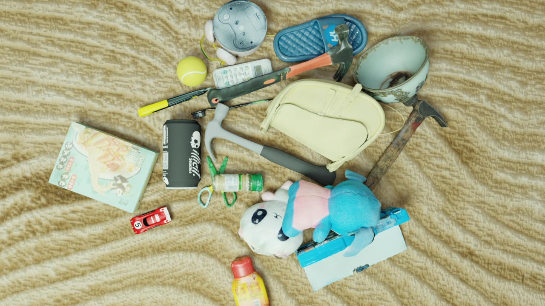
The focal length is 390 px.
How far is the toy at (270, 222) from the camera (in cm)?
84.9
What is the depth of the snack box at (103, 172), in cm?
85.7
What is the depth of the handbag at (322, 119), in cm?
82.9
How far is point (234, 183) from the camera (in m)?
0.840
